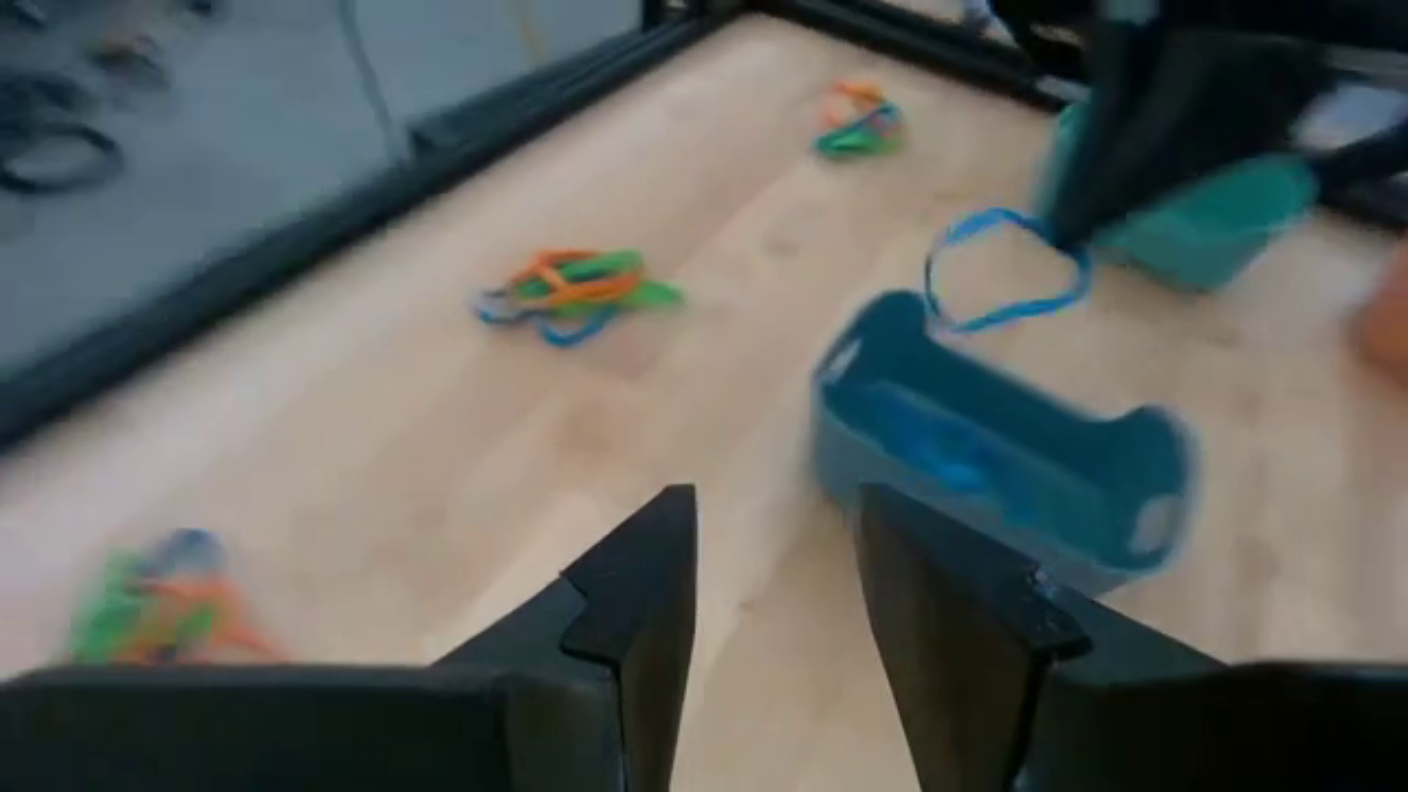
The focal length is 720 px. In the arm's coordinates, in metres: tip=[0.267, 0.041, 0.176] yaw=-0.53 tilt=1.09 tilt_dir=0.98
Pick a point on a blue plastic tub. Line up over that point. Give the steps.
Blue plastic tub: at (1068, 482)
Spot straight below the gripper: below the image
Offset right in the image ≈ 0.187 m
Offset up in the image ≈ 0.148 m
Image right, in the arm's axes = (cos(yaw), sin(yaw)) = (cos(-0.53), sin(-0.53)) = (0.863, -0.506)
Image up, in the arm's axes = (-sin(yaw), cos(yaw)) = (0.506, 0.863)
Move = offset right × image right + offset up × image up = 0.187 × (0.863, -0.506) + 0.148 × (0.506, 0.863) = (0.236, 0.033) m
Target = tip + move = (0.267, 0.041) + (0.236, 0.033) = (0.503, 0.074) m
Distance to move = √(0.236² + 0.033²) = 0.238 m
Lined up before the move (within 0.02 m)? 0.238 ≥ 0.02, so no
